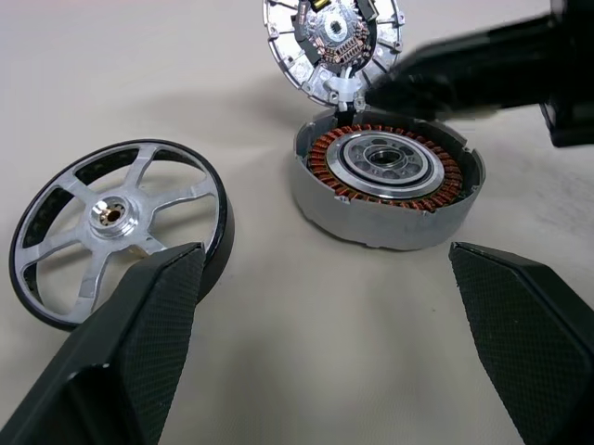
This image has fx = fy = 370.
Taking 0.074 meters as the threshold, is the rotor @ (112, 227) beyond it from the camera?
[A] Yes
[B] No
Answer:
[A]
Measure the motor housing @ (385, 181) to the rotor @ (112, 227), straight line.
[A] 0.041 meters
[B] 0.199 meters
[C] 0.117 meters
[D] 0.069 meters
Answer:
[C]
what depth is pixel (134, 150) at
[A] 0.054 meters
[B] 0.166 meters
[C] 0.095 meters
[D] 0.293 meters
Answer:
[B]
